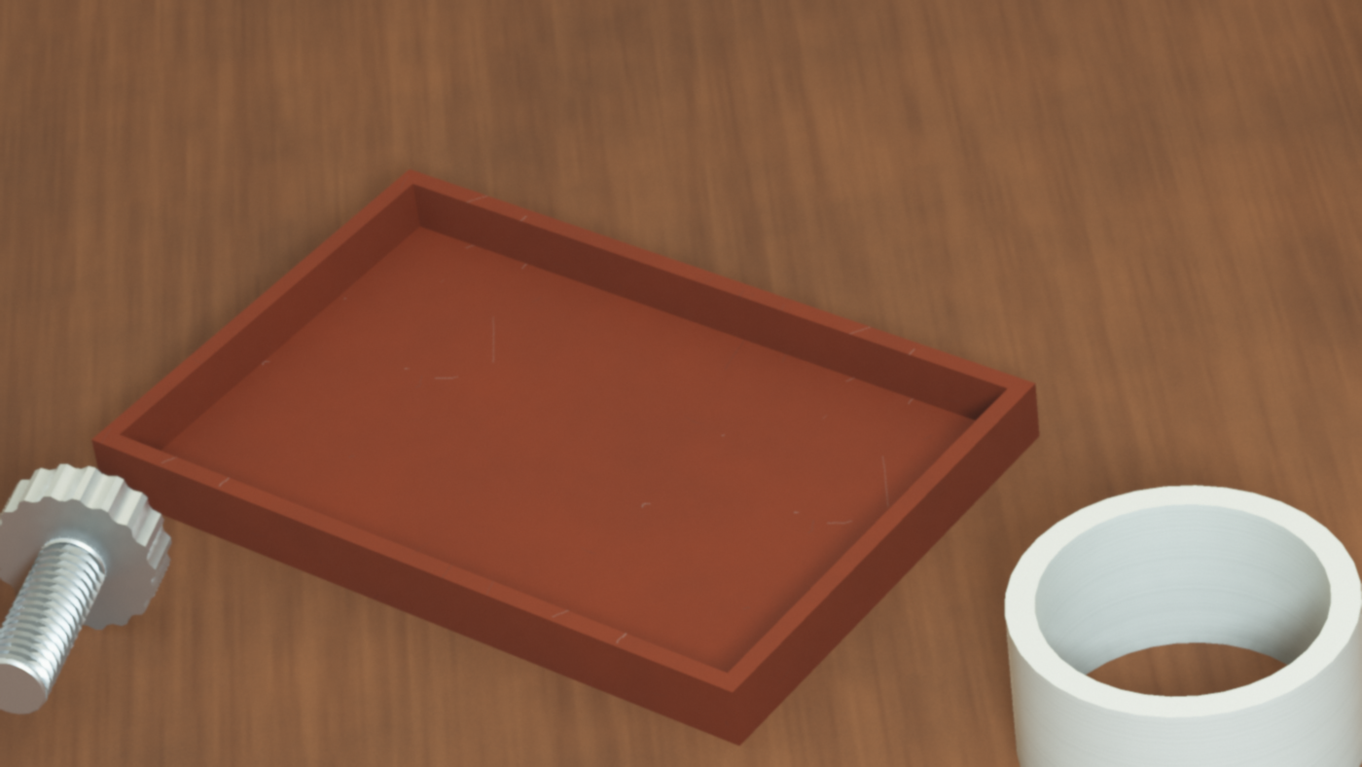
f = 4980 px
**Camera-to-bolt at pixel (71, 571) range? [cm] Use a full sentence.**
Seen from the camera, the bolt at pixel (71, 571) lies at a depth of 136 centimetres.

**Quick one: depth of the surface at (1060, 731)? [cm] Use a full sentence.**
From the look of it, the surface at (1060, 731) is 127 centimetres from the camera.

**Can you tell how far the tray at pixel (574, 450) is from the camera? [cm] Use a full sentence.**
The depth at the tray at pixel (574, 450) is 143 centimetres.

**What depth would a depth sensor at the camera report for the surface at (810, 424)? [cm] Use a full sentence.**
Looking through the camera, the surface at (810, 424) is about 142 centimetres away.

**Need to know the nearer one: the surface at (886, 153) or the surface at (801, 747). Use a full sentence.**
Between the surface at (886, 153) and the surface at (801, 747), the one more in the foreground is the surface at (801, 747).

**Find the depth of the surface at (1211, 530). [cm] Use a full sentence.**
The surface at (1211, 530) lies at roughly 131 centimetres from the camera.

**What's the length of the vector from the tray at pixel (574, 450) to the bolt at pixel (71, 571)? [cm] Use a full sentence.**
Taking depth into account, the tray at pixel (574, 450) and the bolt at pixel (71, 571) are 15 centimetres apart.

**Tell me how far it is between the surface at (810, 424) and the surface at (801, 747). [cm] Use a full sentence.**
Taking depth into account, the surface at (810, 424) and the surface at (801, 747) are 13 centimetres apart.

